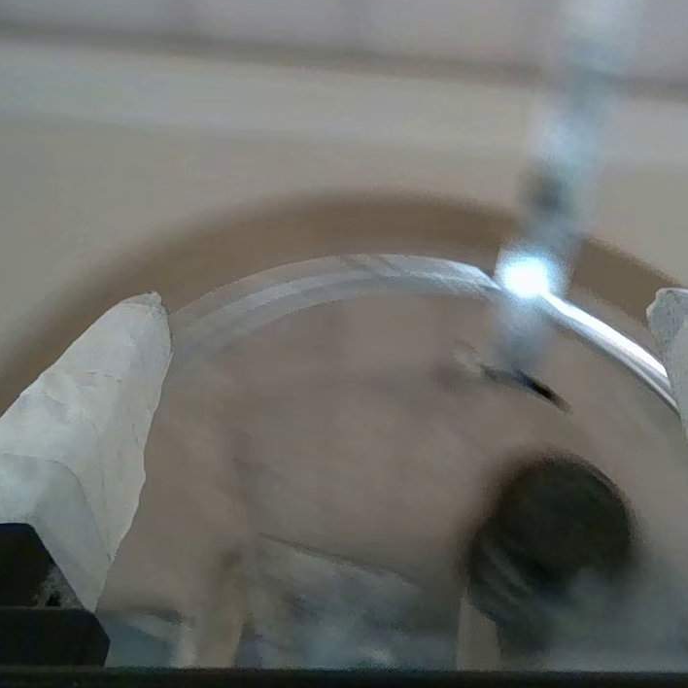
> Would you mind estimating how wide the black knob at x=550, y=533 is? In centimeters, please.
~3.6cm
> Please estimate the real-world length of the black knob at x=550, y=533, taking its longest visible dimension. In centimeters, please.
~5.3cm
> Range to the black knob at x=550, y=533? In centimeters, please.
~17.1cm
